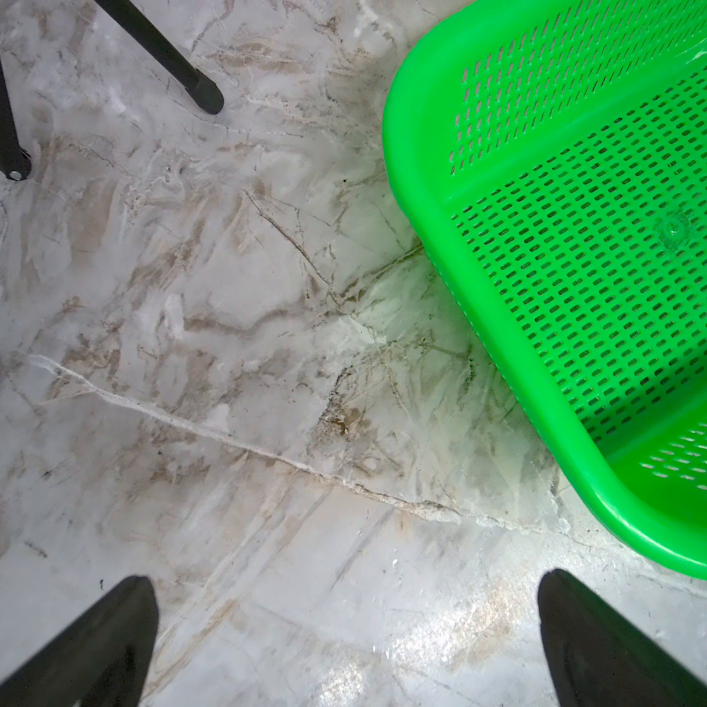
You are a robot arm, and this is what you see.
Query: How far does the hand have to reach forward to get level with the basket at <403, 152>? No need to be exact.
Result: 0.13 metres
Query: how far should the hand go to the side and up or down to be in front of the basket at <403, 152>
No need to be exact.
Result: 0.02 metres right / 0.09 metres up
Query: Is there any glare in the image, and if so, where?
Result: Yes, light reflects brightly off the shiny surface near the bottom, between the gripper fingers.
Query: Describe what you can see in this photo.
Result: A bright green plastic basket with slotted holes sits at the right on a shiny, marble-patterned surface in grey, white and brown. Two thin dark legs or rods with rounded ends reach in from the upper left. The dark tips of a gripper show at the bottom left and bottom right corners.
